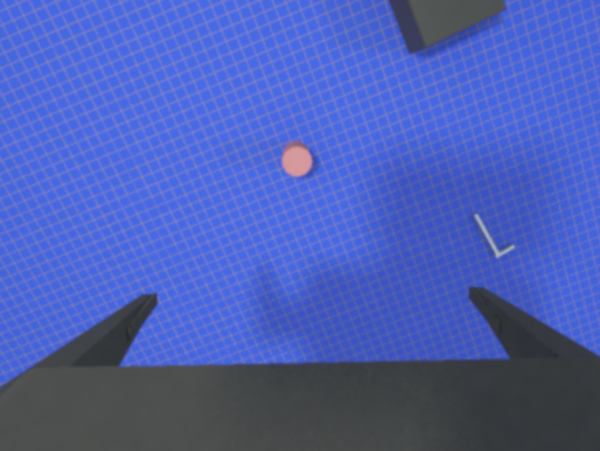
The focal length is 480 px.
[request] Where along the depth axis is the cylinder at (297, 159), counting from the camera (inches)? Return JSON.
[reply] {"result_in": 12.6}
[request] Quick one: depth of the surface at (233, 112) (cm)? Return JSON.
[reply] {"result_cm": 35.1}
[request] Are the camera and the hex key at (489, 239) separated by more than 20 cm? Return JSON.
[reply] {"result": true}
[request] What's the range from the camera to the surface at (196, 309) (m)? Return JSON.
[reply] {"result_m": 0.392}
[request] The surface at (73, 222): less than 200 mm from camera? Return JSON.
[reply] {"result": false}
